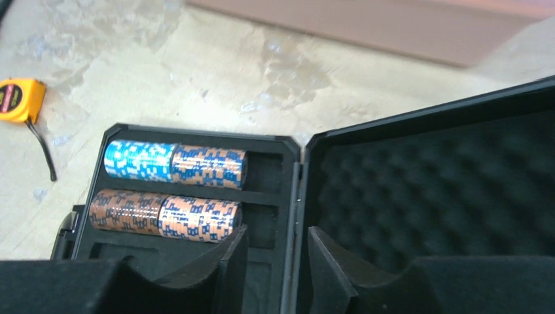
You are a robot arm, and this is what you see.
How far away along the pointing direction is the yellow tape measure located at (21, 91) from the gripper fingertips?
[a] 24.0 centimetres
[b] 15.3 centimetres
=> a
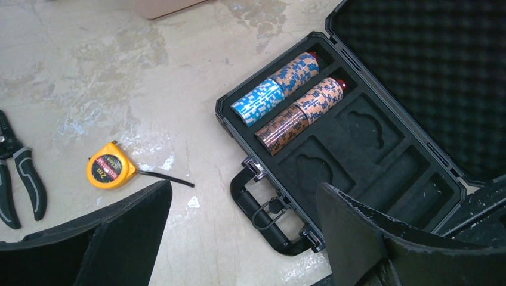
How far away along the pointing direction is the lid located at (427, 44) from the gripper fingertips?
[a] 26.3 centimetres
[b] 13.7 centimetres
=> a
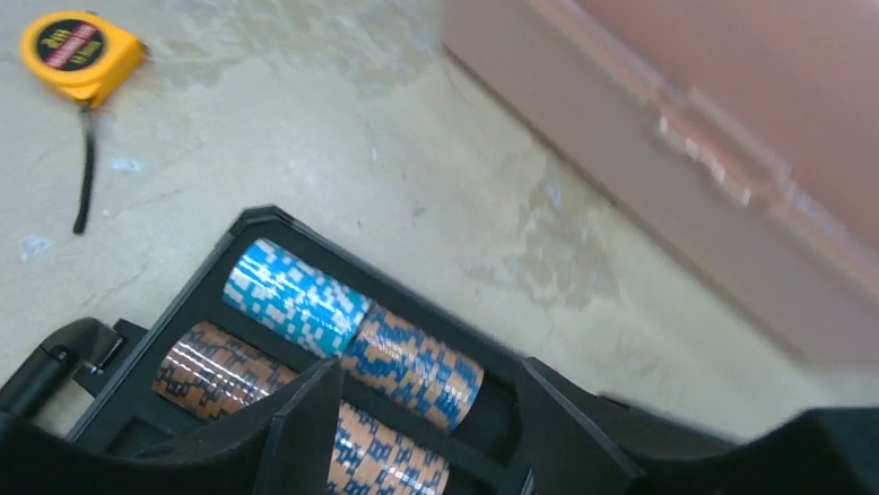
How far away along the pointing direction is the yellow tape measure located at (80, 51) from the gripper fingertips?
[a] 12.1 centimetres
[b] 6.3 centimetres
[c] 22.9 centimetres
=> c
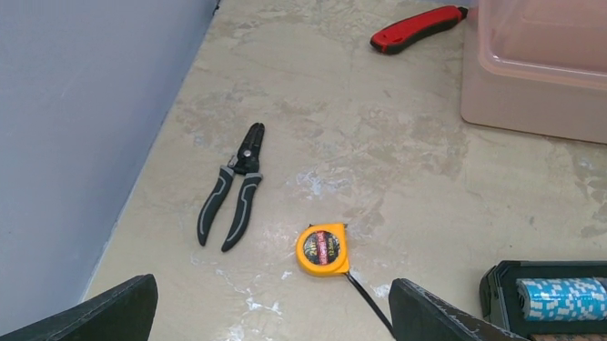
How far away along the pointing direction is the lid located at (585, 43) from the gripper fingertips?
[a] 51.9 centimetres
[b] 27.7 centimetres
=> b
